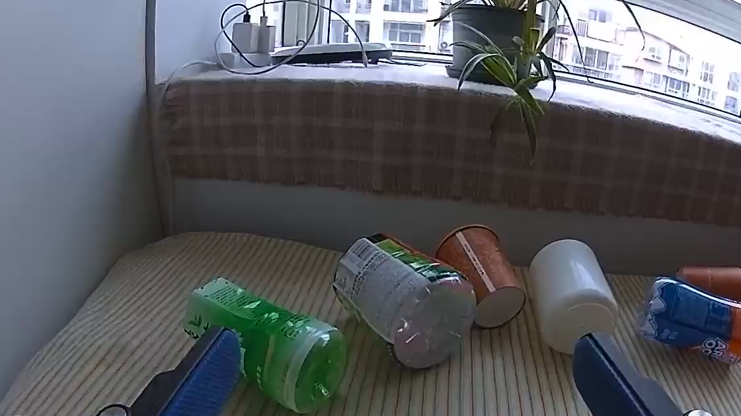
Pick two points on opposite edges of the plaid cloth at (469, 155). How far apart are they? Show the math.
Actual span ≈ 13.2 cm
Opposite edges: (466, 200), (476, 87)
Span in pixels = √((476 − 466)² + (200 − 87)²) = 113 px
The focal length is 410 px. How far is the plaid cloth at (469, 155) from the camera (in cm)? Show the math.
Distance from the camera = focal length × actual span ÷ span in pixels = 410 × 13.2 ÷ 113 = 47.9 cm
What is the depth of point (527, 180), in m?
0.462
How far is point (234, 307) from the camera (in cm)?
26.2
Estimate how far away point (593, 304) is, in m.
0.295
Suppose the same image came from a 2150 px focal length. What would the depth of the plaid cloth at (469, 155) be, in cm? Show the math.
Distance from the camera = focal length × actual span ÷ span in pixels = 2150 × 13.2 ÷ 113 = 251.2 cm
